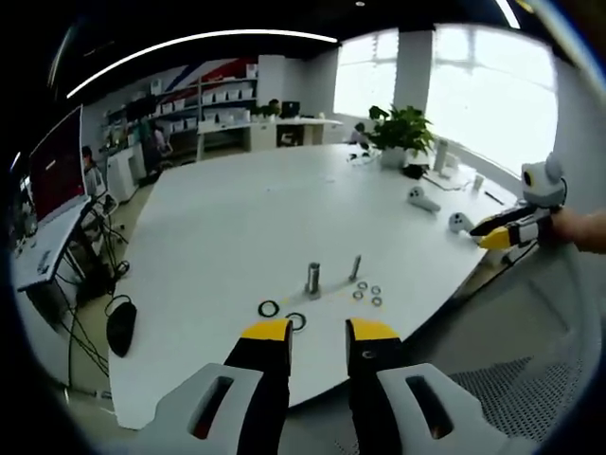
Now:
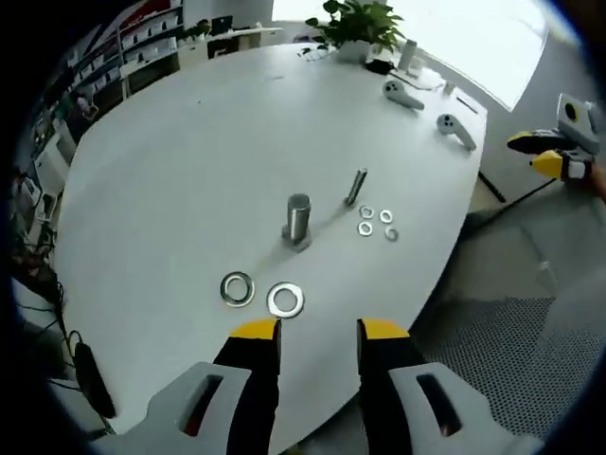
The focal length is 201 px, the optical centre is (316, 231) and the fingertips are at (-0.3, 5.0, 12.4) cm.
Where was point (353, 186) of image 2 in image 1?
[353, 267]
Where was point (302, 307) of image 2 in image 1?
[307, 326]
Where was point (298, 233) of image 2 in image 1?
[313, 287]
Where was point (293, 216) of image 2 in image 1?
[310, 273]
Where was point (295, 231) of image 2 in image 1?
[311, 286]
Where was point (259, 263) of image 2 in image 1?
[285, 300]
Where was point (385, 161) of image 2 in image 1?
[390, 254]
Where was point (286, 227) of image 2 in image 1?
[307, 284]
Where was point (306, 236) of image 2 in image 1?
[318, 290]
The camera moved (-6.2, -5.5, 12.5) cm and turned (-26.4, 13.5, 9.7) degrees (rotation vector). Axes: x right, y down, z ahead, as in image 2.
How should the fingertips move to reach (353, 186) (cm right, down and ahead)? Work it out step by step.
Same point in image 1: (353, 267)
Lens distortion: small
Without the rotation = (353, 267) rotated by (26.4, -13.5, -9.7) degrees = (302, 170)
Shift in x = 302 − 353 = -51 px
Pixels from centre = 302 − 316 = -14 px
Depth = (focal length × move right − pixels from centre × move ahead) ÷ shift = (201 × (-6.2) − (-14) × 12.5) ÷ (-51) = (-1246.2 − (-175)) ÷ (-51) = -1071.2 ÷ (-51) = 21.0 cm
Right of the camera ≈ 4.0 cm
Down from the camera ≈ -4.9 cm
From the fingertips = (right, down, depth) − fingertips = (4.0, -4.9, 21.0) − (-0.3, 5.0, 12.4) = (4.3, -9.9, 8.6) cm
Between the fingers? no
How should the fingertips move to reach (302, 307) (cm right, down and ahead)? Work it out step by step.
Same point in image 1: (307, 326)
Lens distortion: too large to triangulate
Estimated depth ≈ 18.4 cm
Right of the camera ≈ -1.4 cm
Down from the camera ≈ 7.4 cm
From the fingertips = (right, down, depth) − fingertips = (-1.4, 7.4, 18.4) − (-0.3, 5.0, 12.4) = (-1.1, 2.4, 6.0) cm
Between the fingers? no
